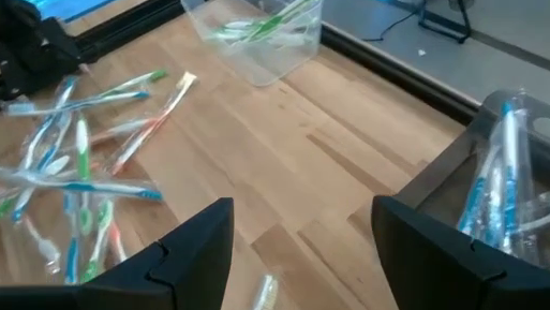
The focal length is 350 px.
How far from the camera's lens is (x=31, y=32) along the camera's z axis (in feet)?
1.793

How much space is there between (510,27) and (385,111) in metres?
1.826

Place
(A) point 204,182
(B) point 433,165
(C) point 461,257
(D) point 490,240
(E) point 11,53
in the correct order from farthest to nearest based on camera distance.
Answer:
(E) point 11,53, (A) point 204,182, (B) point 433,165, (D) point 490,240, (C) point 461,257

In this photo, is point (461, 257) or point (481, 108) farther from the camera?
point (481, 108)

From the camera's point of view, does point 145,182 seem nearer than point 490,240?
No

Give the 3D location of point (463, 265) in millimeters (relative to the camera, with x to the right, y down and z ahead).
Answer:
(35, 20, 63)

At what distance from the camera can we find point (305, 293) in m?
0.317

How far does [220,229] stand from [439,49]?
6.394ft

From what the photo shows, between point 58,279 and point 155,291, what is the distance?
15.15 inches

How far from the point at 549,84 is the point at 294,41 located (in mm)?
1555

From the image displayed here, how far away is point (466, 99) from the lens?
0.405 metres

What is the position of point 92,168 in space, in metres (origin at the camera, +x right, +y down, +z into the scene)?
(-0.233, 0.018, 0.440)

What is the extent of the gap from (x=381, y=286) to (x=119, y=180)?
0.322m

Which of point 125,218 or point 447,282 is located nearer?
point 447,282

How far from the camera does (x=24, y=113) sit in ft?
1.572

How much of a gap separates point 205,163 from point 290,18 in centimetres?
23.6

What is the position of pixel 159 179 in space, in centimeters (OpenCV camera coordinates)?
(-14.1, 3.0, 42.3)

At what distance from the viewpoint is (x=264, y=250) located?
348 millimetres

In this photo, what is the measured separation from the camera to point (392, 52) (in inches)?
70.62

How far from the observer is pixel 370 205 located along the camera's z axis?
1.177 ft

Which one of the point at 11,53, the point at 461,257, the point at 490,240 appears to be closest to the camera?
the point at 461,257

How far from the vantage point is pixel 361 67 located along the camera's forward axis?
1.603ft

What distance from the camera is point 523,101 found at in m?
0.309
